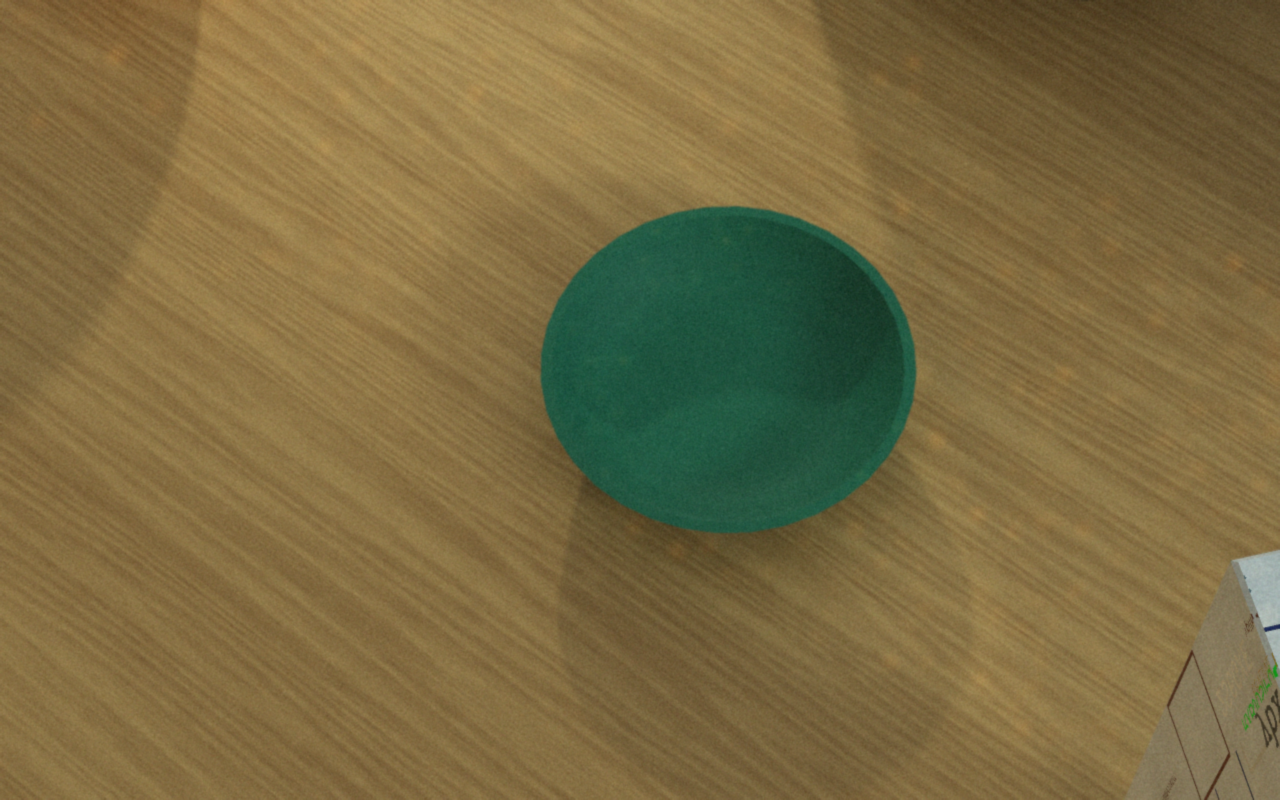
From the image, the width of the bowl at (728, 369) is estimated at 9.5 cm.
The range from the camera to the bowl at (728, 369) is 63.1 cm.
